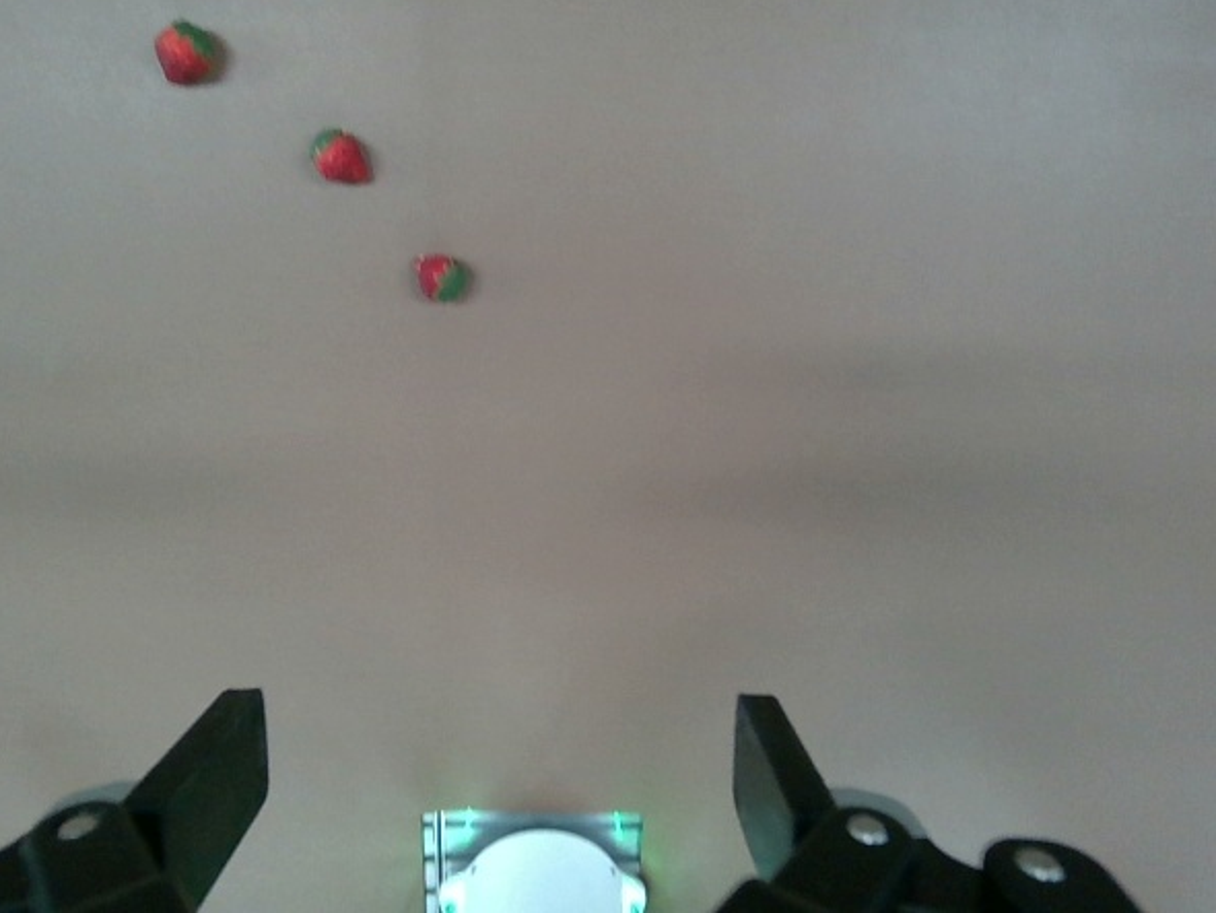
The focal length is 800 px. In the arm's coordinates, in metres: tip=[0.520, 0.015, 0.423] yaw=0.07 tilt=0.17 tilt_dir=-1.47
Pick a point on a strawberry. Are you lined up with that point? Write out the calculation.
Strawberry: at (339, 155)
Spot straight below the gripper: (536, 336)
Error right in the image ≈ -0.124 m
Error up in the image ≈ 0.124 m
Image right, in the arm's axes = (cos(yaw), sin(yaw)) = (cos(0.07), sin(0.07)) = (0.998, 0.070)
Image up, in the arm's axes = (-sin(yaw), cos(yaw)) = (-0.070, 0.998)
Move = error right * image right + error up * image up = -0.124 * (0.998, 0.070) + 0.124 * (-0.070, 0.998) = (-0.132, 0.115) m
Target = tip + move = (0.520, 0.015) + (-0.132, 0.115) = (0.388, 0.130) m
Length of the move = sqrt((-0.132)^2 + 0.115^2) = 0.175 m
Lined up (within 0.02 m)? 0.175 >= 0.02, so no
